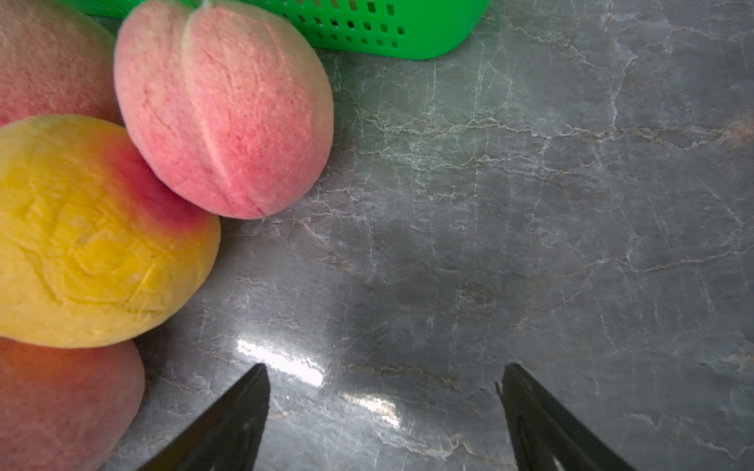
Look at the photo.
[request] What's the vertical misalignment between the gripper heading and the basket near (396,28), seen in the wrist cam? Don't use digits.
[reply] One hundred ten millimetres up.
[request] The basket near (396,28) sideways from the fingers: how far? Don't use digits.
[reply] Five millimetres to the right.
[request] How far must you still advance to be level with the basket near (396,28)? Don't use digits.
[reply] Seventy-six millimetres.
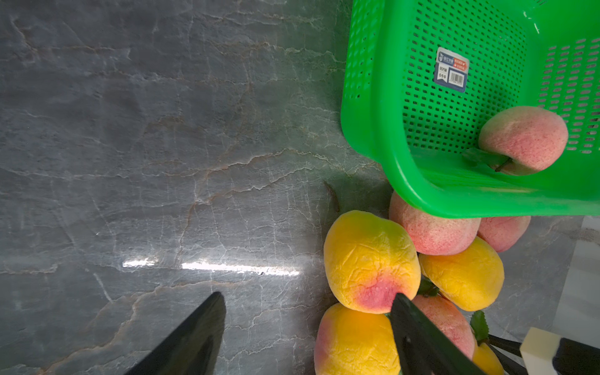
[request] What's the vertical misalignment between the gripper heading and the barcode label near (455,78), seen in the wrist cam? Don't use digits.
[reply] Eighty-two millimetres up.
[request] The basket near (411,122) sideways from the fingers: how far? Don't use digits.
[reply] One hundred sixteen millimetres to the right.
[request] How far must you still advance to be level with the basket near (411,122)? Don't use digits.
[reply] One hundred sixty-seven millimetres.
